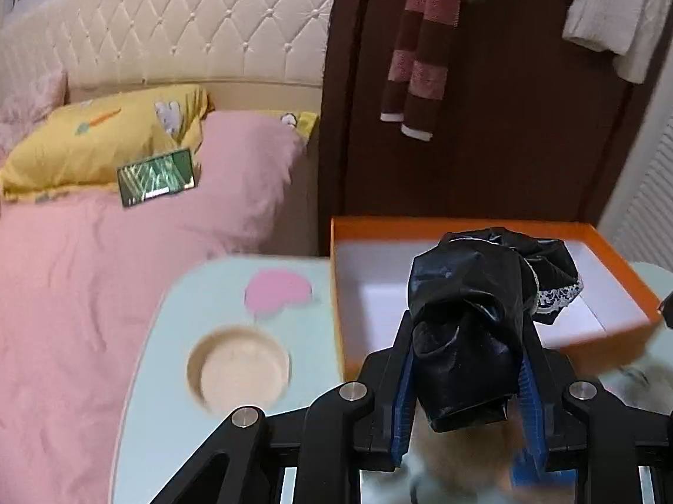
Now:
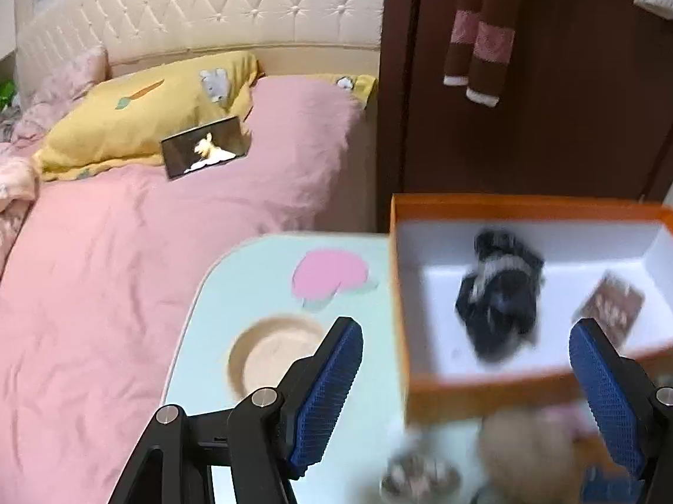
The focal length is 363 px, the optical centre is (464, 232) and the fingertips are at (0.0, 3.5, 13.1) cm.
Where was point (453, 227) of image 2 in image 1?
[389, 247]
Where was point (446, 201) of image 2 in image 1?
[383, 224]
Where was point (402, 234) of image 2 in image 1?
[341, 254]
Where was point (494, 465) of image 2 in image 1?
[429, 455]
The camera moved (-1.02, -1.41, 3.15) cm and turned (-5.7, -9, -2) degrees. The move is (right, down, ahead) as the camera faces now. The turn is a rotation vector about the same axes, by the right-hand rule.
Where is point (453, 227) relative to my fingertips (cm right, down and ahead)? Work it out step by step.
Match in image 1: (389, 247)
Lens distortion: small
Without the rotation = (389, 247) rotated by (5.7, 9, 2) degrees = (447, 209)
Disparity in y = 209 - 227 = -18 px
Pixels from centre = 209 - 232 = -23 px
Depth = (focal length · move down - pixels from centre · move ahead) / disparity = (363 · (-1.41) - (-23) · 3.15) / (-18) = (-511.83 - (-72.45)) / (-18) = -439.38 / (-18) = 24.4 cm
Right of the camera = (x - centre x) · depth / focal length = (453 - 464) · 24.4 / 363 = -0.7 cm
Down from the camera = (y - centre y) · depth / focal length = (227 - 232) · 24.4 / 363 = -0.3 cm
From the fingertips = (right, down, depth) - fingertips = (-0.7, -0.3, 24.4) - (0.0, 3.5, 13.1) = (-0.7, -3.8, 11.3) cm
Between the fingers? no
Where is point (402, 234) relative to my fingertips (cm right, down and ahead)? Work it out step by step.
Match in image 1: (341, 254)
Lens distortion: too large to triangulate
Depth ≈ 23.7 cm
Right of the camera = (x - centre x) · depth / focal length = (402 - 464) · 23.7 / 363 = -4.0 cm
Down from the camera = (y - centre y) · depth / focal length = (234 - 232) · 23.7 / 363 = 0.1 cm
From the fingertips = (right, down, depth) - fingertips = (-4.0, 0.1, 23.7) - (0.0, 3.5, 13.1) = (-4.0, -3.4, 10.6) cm
Between the fingers? no
